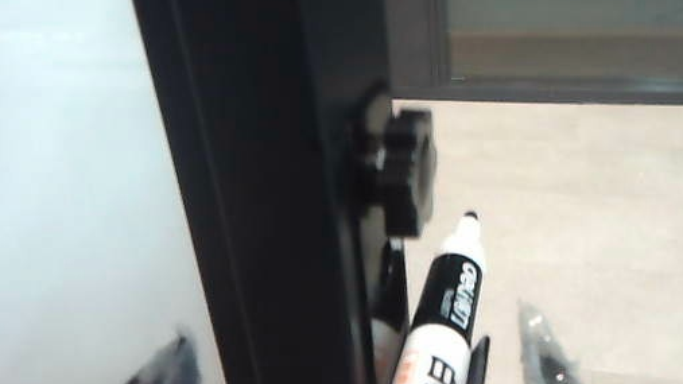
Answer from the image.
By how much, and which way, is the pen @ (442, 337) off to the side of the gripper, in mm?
14mm to the right

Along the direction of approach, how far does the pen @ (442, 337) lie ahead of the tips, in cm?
2.9cm

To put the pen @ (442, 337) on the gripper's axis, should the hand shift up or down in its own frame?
down

